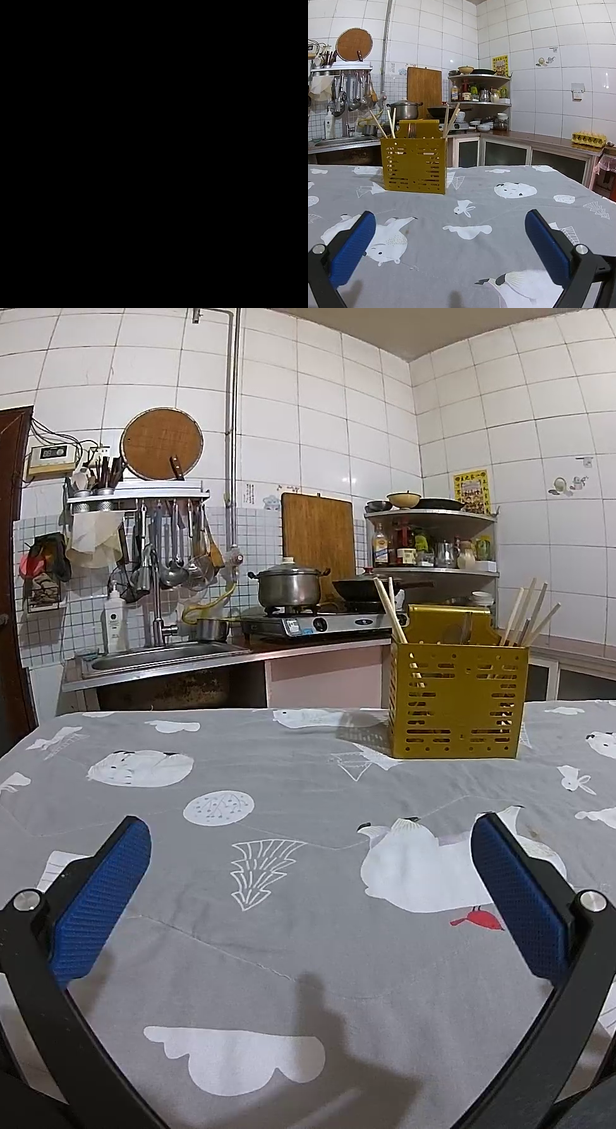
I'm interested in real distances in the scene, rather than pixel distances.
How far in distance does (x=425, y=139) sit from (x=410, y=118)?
111.1 cm

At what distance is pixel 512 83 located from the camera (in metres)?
2.006

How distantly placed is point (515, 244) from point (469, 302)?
0.121 metres

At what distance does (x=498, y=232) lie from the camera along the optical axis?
0.883 ft

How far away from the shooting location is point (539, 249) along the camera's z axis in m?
0.087

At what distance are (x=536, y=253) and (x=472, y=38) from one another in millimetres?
2641

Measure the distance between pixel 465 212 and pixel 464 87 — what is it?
1.913 m

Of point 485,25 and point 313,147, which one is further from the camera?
point 485,25

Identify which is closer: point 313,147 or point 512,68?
point 313,147

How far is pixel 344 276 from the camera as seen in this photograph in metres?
0.057

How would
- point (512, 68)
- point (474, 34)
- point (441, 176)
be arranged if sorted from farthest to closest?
point (474, 34) > point (512, 68) > point (441, 176)

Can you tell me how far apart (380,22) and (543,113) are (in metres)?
1.957

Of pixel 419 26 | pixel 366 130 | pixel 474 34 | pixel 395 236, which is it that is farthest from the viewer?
pixel 474 34

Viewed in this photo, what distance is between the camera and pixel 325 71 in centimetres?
109.7

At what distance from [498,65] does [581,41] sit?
111.2 centimetres

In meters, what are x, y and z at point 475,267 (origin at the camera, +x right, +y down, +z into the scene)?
(0.019, 0.142, 0.196)

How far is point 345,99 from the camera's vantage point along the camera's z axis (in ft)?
4.100

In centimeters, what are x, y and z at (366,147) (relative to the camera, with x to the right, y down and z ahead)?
(-65.8, -4.9, 113.7)

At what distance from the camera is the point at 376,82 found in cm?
151.9

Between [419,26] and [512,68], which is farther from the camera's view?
[512,68]

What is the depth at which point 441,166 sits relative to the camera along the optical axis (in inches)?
15.82

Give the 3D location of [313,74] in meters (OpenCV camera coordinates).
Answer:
(-1.222, -0.683, 1.031)

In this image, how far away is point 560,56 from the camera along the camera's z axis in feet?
4.865
